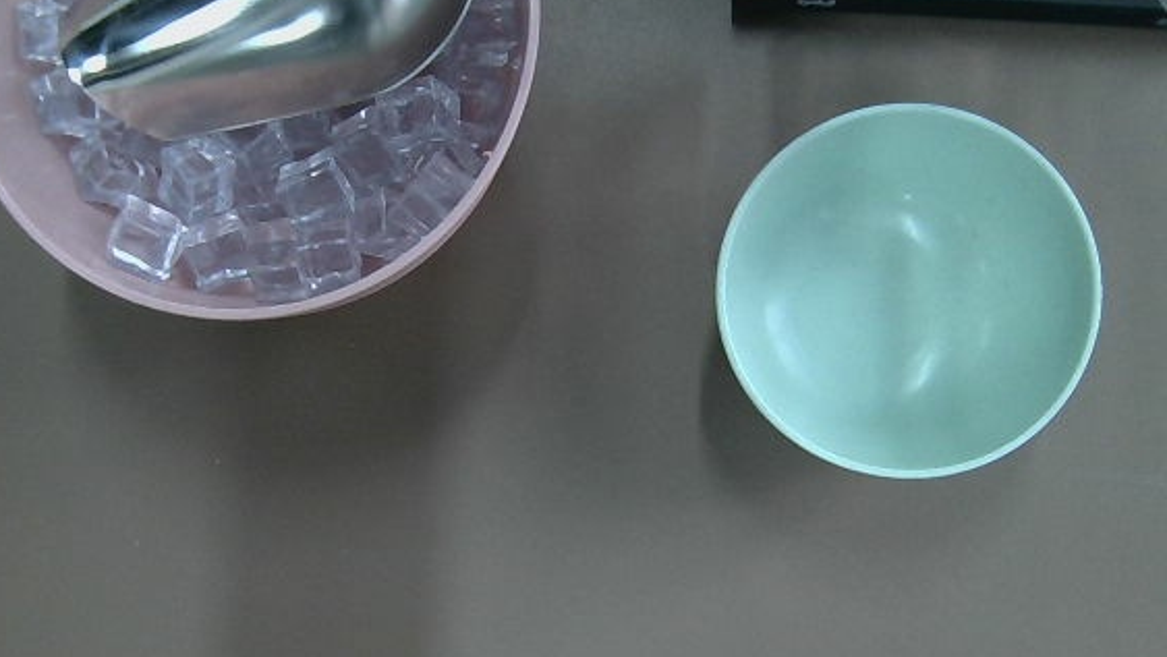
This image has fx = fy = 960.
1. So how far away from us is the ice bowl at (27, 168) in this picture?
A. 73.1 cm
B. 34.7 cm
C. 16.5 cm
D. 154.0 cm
B
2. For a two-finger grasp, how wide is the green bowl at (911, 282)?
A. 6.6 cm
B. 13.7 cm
B
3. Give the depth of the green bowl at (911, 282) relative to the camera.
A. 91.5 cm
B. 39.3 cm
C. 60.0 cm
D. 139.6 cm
B
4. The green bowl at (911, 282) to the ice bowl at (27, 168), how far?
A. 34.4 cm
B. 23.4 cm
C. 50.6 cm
A
